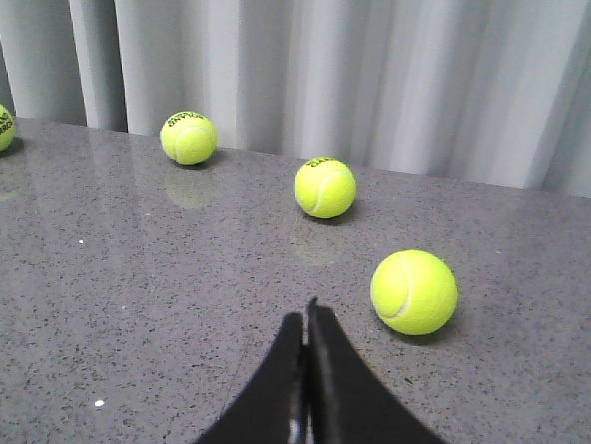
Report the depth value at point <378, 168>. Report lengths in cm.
69.3 cm
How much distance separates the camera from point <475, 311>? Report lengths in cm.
43.1 cm
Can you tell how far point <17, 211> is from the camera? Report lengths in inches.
20.4 in
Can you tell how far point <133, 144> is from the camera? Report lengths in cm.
68.1 cm
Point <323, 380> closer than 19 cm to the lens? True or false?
true
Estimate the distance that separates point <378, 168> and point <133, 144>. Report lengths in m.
0.343 m
